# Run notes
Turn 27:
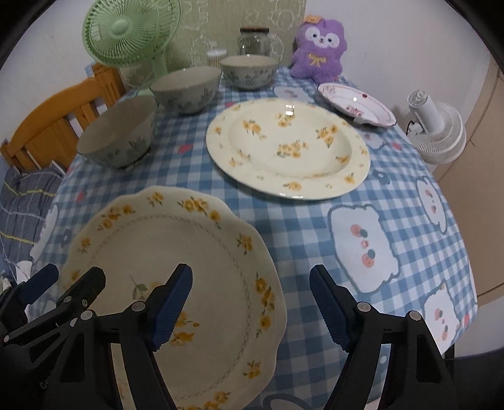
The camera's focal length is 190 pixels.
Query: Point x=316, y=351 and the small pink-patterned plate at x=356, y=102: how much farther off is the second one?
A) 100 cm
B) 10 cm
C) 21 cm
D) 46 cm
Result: C
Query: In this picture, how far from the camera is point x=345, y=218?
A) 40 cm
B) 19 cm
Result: B
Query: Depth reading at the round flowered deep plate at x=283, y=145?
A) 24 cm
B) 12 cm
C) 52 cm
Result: A
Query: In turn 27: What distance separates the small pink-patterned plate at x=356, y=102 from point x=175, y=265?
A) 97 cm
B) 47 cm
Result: B
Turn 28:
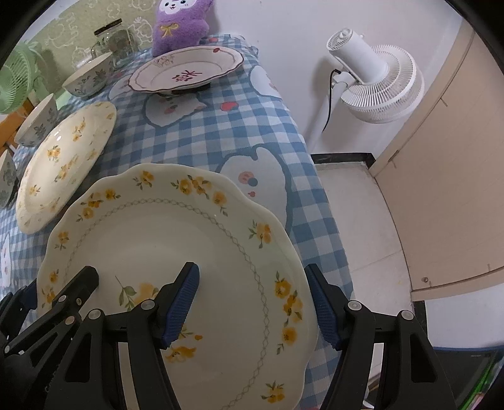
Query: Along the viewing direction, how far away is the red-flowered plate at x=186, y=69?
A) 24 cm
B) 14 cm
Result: A
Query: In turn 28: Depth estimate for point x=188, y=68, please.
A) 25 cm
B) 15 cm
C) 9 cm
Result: A
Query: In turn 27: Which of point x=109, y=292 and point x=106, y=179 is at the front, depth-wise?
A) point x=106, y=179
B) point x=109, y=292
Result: B
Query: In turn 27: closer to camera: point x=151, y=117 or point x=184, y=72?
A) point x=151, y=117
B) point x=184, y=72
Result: A
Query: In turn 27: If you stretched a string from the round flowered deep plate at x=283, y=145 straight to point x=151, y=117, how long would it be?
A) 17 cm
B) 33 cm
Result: A
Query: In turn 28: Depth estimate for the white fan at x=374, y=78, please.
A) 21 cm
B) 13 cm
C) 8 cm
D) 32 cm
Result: D
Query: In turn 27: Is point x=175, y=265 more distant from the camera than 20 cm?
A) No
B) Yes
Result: A
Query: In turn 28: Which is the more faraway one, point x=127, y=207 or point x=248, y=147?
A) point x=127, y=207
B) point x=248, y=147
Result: B
